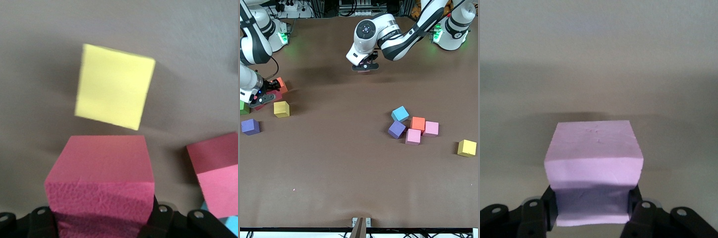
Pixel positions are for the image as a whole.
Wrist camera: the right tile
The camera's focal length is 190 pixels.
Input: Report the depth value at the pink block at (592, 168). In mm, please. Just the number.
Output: 120
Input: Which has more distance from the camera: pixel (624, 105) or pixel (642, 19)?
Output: pixel (624, 105)
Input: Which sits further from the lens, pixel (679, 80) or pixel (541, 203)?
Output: pixel (679, 80)
